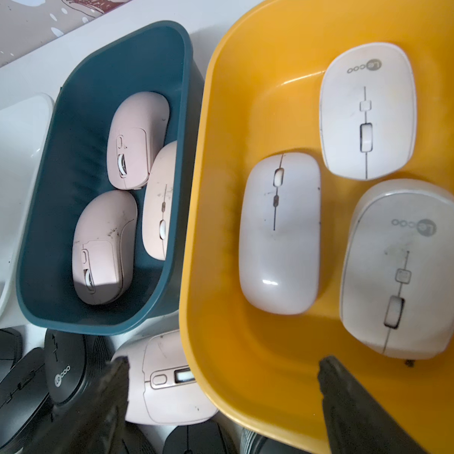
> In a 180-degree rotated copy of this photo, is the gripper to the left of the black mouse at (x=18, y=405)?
yes
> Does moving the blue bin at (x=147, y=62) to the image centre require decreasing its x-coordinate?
no
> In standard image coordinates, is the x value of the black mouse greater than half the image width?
no
